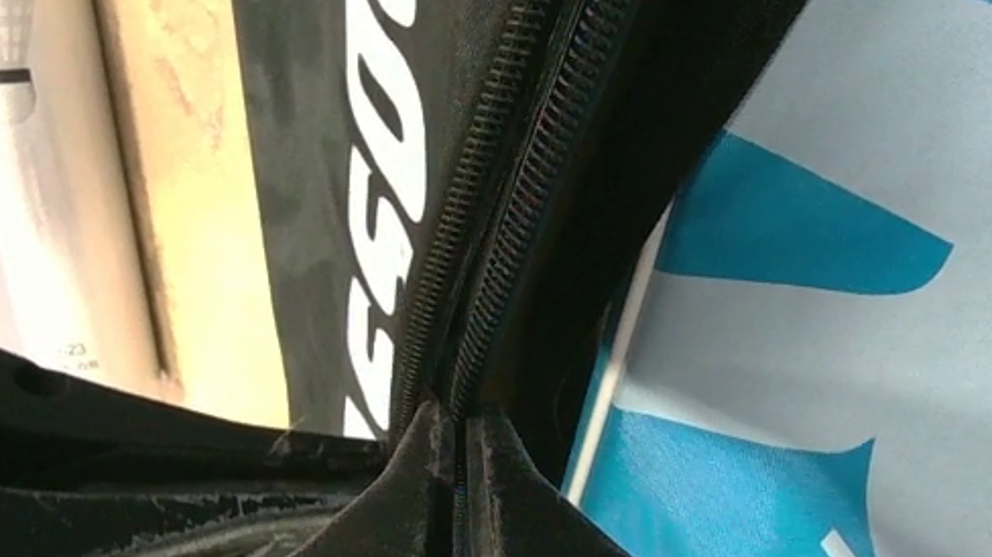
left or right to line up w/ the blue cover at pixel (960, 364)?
Right
